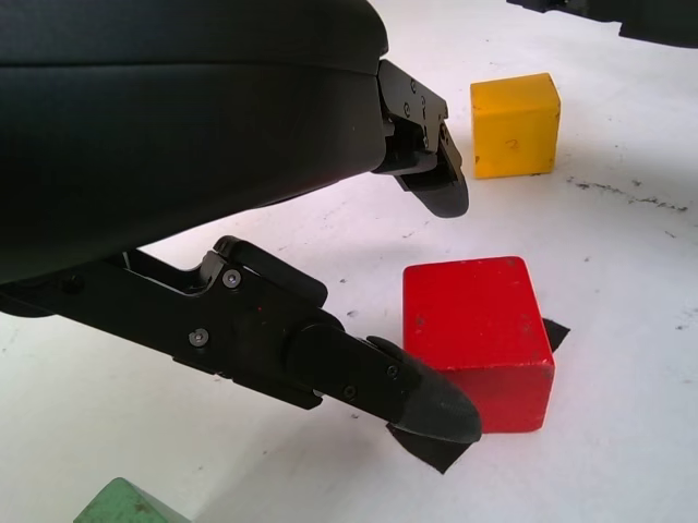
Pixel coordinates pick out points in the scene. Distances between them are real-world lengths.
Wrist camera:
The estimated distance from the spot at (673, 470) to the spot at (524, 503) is 2.1 in.
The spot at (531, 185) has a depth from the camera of 10.6 in.
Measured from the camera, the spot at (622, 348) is 7.2 in away.
